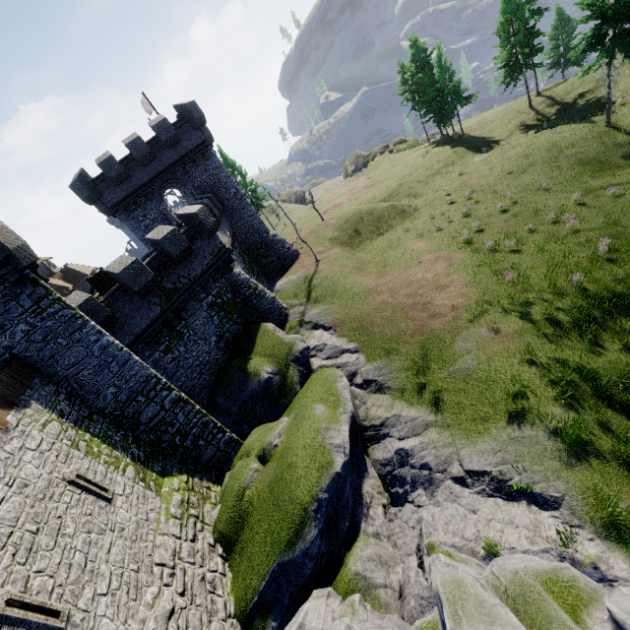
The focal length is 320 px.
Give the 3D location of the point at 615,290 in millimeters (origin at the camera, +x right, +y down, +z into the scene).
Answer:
(14298, -1147, 14977)

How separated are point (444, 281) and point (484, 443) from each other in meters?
9.89

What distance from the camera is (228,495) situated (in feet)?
41.8

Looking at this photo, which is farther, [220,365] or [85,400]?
[220,365]

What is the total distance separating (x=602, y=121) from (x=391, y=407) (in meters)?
31.6

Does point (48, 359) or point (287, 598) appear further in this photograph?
point (48, 359)

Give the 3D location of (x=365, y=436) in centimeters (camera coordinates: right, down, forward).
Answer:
(252, 603, 1563)

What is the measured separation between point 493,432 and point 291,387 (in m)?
10.8

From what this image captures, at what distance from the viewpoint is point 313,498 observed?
35.0ft

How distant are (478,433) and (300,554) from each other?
7298mm

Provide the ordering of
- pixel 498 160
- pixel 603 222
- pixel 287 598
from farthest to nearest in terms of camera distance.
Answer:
pixel 498 160 > pixel 603 222 > pixel 287 598

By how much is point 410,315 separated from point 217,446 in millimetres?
12469

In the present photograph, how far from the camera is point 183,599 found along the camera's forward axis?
9016 millimetres

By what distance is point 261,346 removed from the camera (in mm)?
21031

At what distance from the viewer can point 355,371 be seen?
17922 mm

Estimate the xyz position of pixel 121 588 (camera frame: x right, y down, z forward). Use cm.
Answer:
(-499, 705, 813)

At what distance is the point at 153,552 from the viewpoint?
9727mm

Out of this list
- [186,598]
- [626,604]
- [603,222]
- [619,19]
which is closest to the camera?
[626,604]

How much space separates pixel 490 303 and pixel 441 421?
6.57 m

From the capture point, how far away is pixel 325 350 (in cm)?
2002

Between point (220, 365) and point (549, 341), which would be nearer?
point (549, 341)

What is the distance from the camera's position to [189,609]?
8.89 m

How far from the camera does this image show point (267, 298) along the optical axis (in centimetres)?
2348
